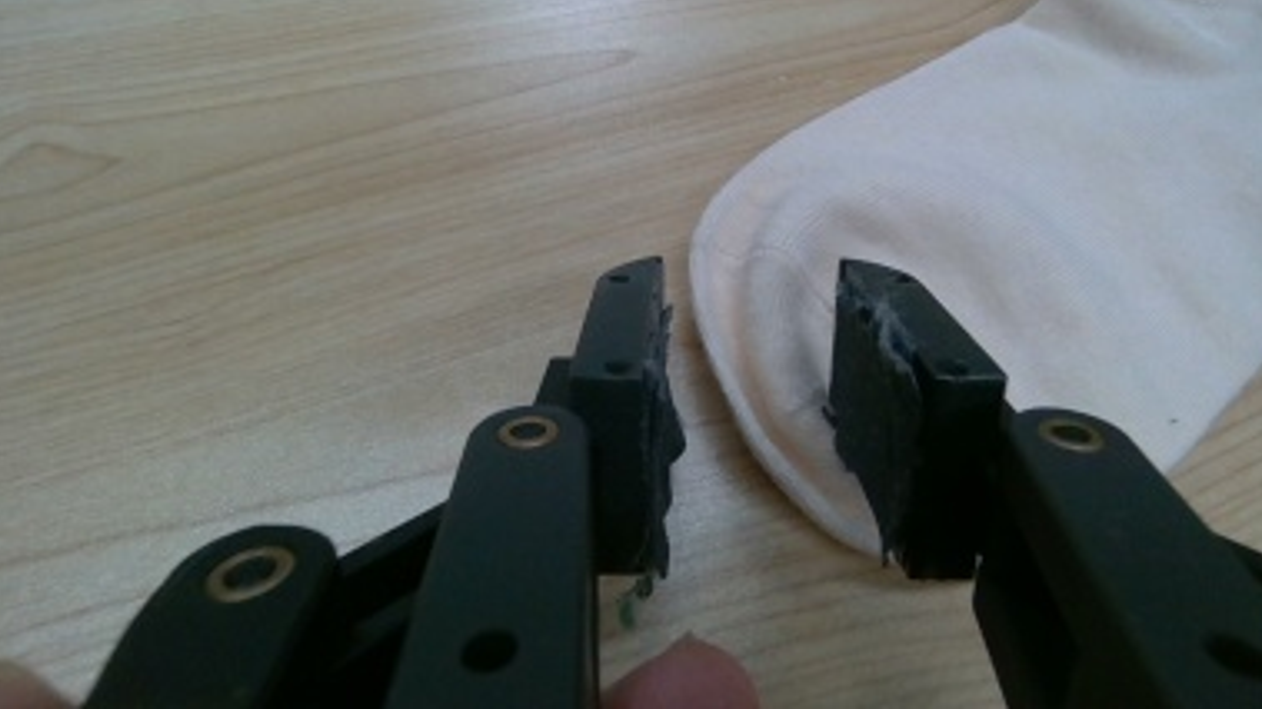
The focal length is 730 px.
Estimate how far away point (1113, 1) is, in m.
0.158
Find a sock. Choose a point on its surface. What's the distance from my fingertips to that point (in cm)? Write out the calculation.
Where the fingertips would meet: pixel (741, 357), depth ≈ 11.4 cm
Sock: pixel (1113, 174), depth ≈ 14.0 cm
Forward = object depth − fingertip depth = 14.0 − 11.4 = 2.6 cm
Right of the fingertips ≈ 7.5 cm
Down from the fingertips ≈ -3.4 cm
Straight-line distance = √(forward² + right² + down²) = √(2.6² + 7.5² + (-3.4)²) = 8.6 cm
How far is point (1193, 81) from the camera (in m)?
0.153
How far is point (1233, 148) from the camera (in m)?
0.144
